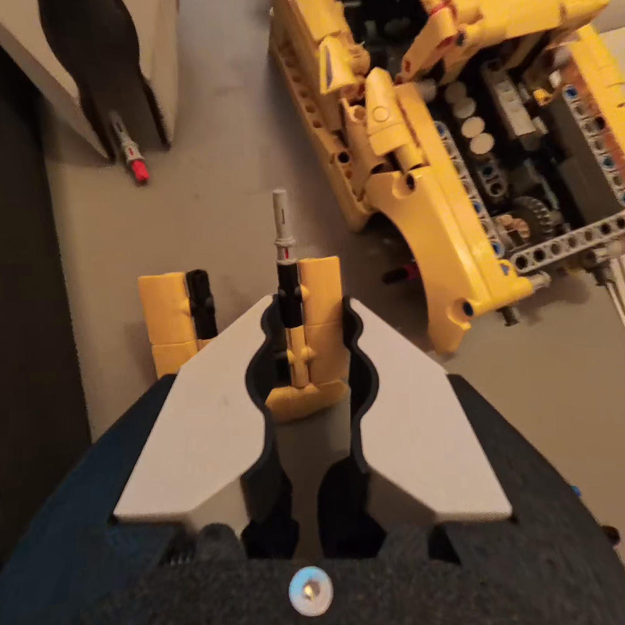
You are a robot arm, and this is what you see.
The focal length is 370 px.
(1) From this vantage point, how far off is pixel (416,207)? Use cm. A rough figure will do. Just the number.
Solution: 13
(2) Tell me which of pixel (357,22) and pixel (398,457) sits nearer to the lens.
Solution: pixel (398,457)
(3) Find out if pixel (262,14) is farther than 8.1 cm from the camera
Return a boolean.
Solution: true
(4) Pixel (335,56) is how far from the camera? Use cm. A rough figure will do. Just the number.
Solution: 14
